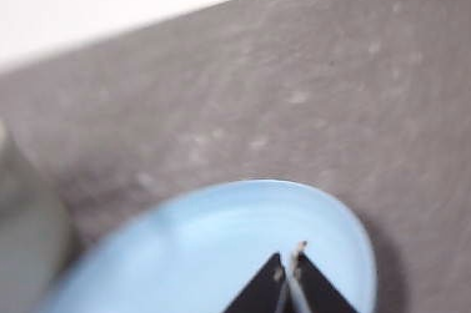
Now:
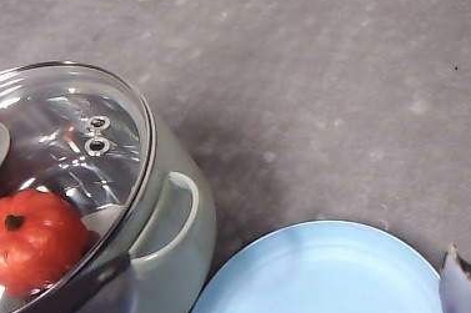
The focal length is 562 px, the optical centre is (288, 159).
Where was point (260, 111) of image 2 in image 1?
[136, 147]
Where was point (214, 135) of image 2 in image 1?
[84, 179]
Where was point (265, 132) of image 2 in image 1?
[140, 161]
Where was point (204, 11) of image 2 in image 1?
[86, 96]
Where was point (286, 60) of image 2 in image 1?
[166, 105]
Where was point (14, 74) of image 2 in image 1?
out of view
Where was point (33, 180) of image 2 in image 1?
out of view
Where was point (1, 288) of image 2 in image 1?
out of view
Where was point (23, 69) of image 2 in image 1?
out of view
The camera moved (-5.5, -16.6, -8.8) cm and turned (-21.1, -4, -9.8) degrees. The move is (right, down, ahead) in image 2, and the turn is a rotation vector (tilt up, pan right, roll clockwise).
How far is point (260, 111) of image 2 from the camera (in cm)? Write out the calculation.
Match in image 1: (136, 147)
Lens distortion: small
Corrected for the turn = (136, 147) rotated by (21.1, 4, 9.8) degrees = (189, -94)
Disparity in y = -94 − 111 = -205 px
Pixels from centre = -94 − 159 = -253 px
Depth = (focal length × move down − pixels from centre × move ahead) ÷ disparity = (562 × (-16.6) − (-253) × (-8.8)) ÷ (-205) = (-9329.2 − 2226.4) ÷ (-205) = -11555.6 ÷ (-205) = 56.4 cm
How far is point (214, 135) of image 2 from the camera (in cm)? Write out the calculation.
Match in image 1: (84, 179)
Lens distortion: small
Corrected for the turn = (84, 179) rotated by (21.1, 4, 9.8) degrees = (133, -67)
Disparity in y = -67 − 135 = -202 px
Pixels from centre = -67 − 159 = -226 px
Depth = (focal length × move down − pixels from centre × move ahead) ÷ disparity = (562 × (-16.6) − (-226) × (-8.8)) ÷ (-202) = (-9329.2 − 1988.8) ÷ (-202) = -11318 ÷ (-202) = 56.0 cm
